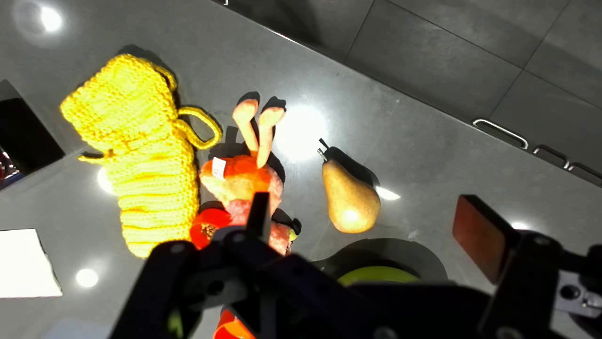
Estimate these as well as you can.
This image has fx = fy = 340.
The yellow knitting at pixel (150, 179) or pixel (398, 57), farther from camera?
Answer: Pixel (398, 57).
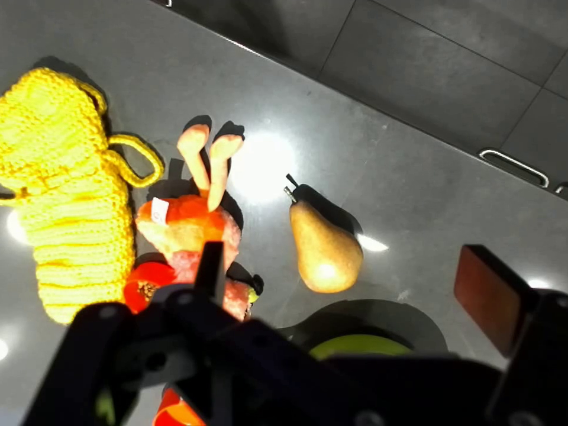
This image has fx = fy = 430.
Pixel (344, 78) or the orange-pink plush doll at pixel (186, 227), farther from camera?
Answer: Pixel (344, 78).
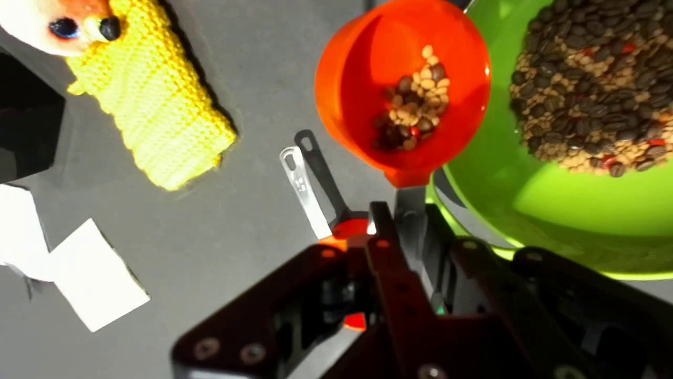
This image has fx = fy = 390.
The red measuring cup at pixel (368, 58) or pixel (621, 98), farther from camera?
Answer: Pixel (621, 98).
